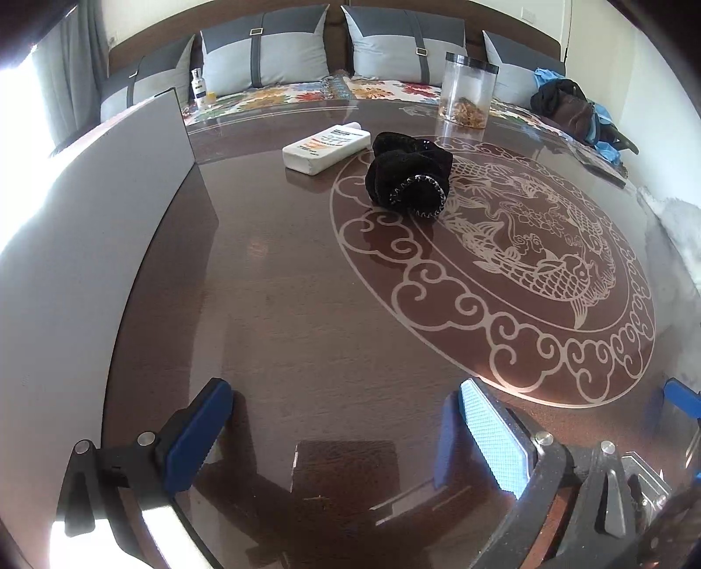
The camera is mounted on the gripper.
Between the surface at <226, 451> and the grey box panel at pixel <132, 183>, the nearer to the camera turns out to be the surface at <226, 451>.
Relative to the camera, the surface at <547, 231> sits at a depth of 0.179 metres.
From the viewpoint of this photo, the fish medallion at pixel <525, 245> is 0.168 metres away.
The white bottle at pixel <327, 148> lies at roughly 0.213 metres from the camera.
The black velvet pouch at pixel <407, 178> has a depth from the camera of 0.143 metres.
Of the surface at <470, 370> and the surface at <217, 434>, the shallower in depth is the surface at <217, 434>.
The distance between the lens and the surface at <224, 385> is 0.104 metres.
